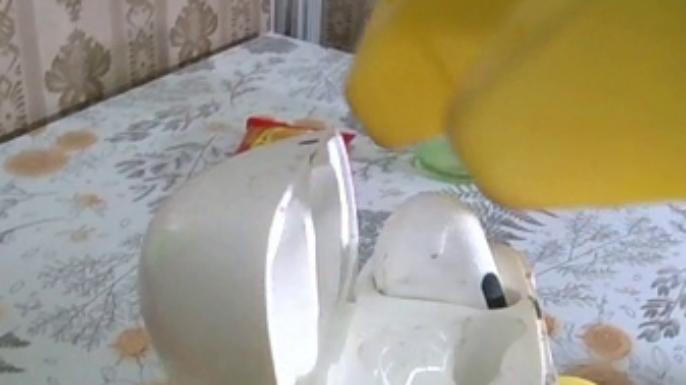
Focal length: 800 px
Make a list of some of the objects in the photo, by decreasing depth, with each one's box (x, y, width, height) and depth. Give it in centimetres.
1. red snack packet: [234, 116, 120, 37]; 60.3 cm
2. white earbud: [373, 191, 134, 119]; 8.6 cm

